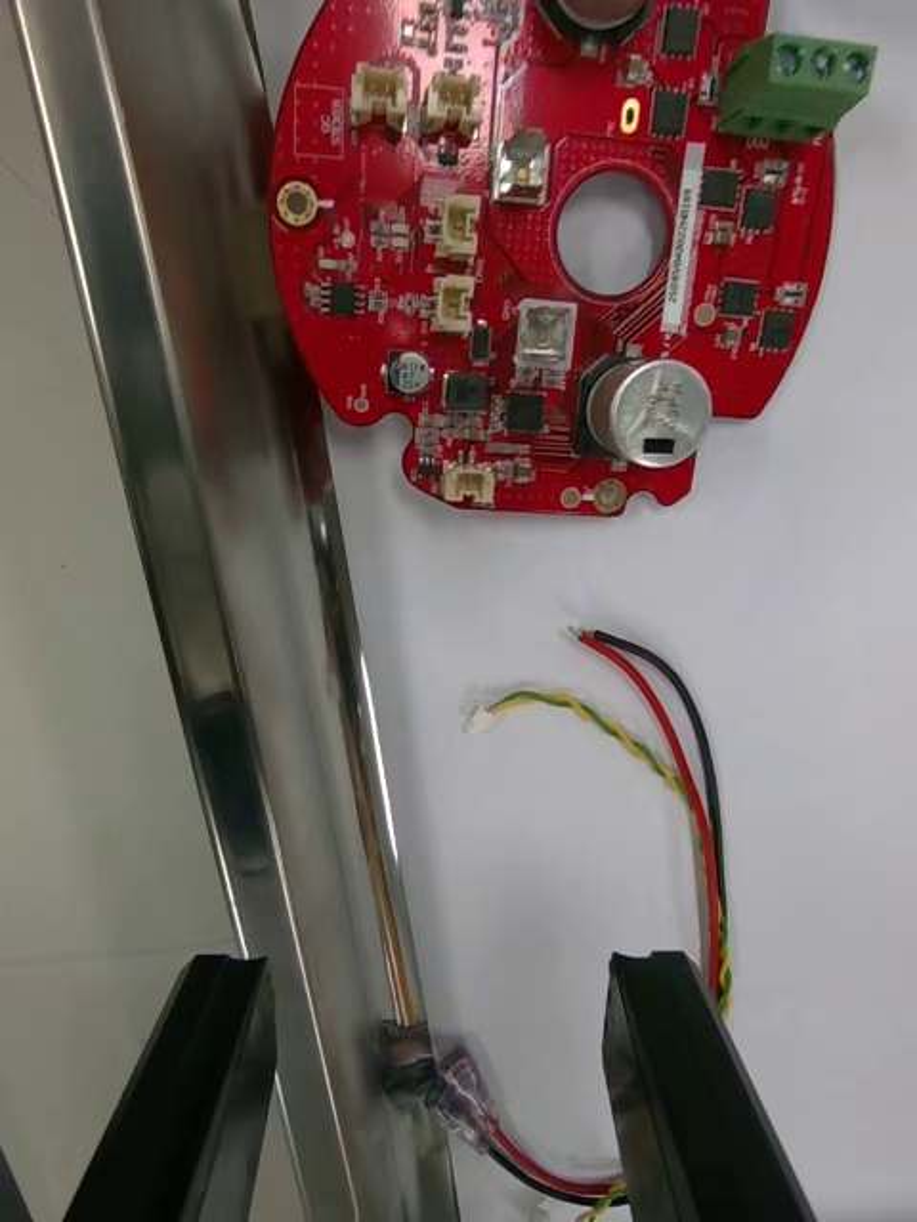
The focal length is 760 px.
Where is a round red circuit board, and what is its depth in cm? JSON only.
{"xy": [554, 251], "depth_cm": 11.9}
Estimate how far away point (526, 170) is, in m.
0.114
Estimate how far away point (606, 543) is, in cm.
13.9
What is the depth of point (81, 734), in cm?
15.6
